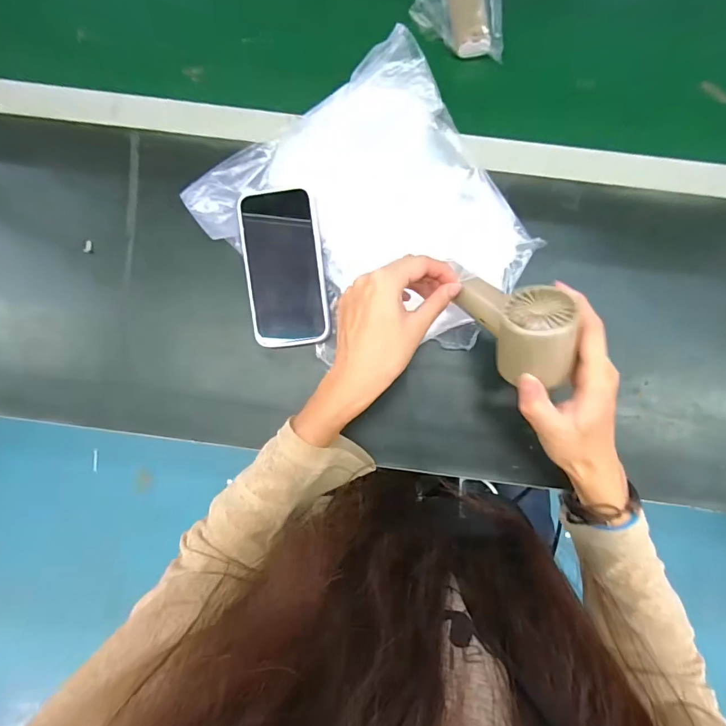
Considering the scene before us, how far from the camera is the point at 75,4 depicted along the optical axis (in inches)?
30.01

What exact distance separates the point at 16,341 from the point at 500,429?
523 millimetres

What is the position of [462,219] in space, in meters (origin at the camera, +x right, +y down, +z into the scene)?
(0.100, -0.140, 0.435)

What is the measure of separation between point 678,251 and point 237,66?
2.838ft

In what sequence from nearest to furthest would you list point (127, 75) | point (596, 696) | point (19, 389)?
point (596, 696) → point (19, 389) → point (127, 75)

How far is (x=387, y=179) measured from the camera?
1.465ft

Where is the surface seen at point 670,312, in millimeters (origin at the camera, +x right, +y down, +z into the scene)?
(306, -49, 408)

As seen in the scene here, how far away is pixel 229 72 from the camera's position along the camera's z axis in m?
0.904

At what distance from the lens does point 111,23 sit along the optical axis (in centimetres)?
79.7

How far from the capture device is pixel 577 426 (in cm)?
30.4

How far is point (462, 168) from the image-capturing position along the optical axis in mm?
432

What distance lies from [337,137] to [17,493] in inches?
63.32

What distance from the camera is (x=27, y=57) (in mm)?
738

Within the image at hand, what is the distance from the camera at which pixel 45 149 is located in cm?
51.1

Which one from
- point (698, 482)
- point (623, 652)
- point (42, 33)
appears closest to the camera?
point (623, 652)

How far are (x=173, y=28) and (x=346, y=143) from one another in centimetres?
62.3

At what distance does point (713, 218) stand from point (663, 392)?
6.84 inches

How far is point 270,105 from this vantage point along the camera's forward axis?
3.227 ft

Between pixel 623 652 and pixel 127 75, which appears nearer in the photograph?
pixel 623 652

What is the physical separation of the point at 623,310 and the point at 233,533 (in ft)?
1.383

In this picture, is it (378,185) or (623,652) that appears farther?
(378,185)

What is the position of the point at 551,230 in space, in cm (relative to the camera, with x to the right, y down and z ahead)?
(18.9, -12.9, 42.9)

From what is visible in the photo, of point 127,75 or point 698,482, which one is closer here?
point 698,482
